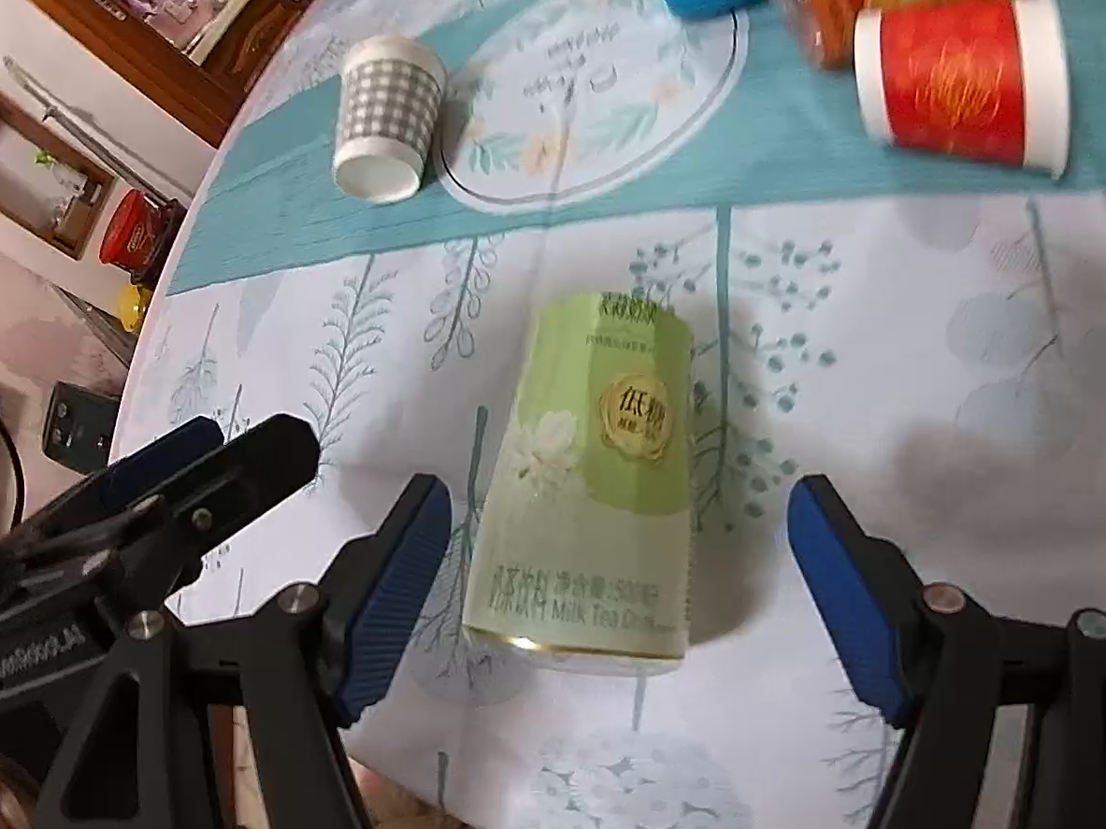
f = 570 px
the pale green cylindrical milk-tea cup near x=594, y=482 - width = 2.2 inches.
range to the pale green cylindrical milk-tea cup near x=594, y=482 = 5.6 inches.
